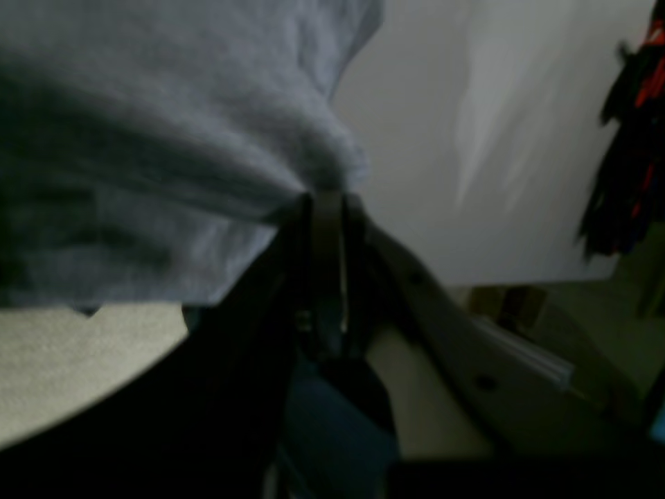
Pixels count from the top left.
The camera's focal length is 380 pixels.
Prompt: What's the length of the vector from pixel (549, 275) to pixel (337, 348) in centimeters? Roughly is fine. Digits only.
Response: 50

Prompt: Of pixel (649, 21) and pixel (409, 141), which lies nearer to the camera?
Response: pixel (409, 141)

Prompt: I wonder if pixel (391, 67) is further away from the camera than pixel (549, 275). Answer yes or no.
Response: No

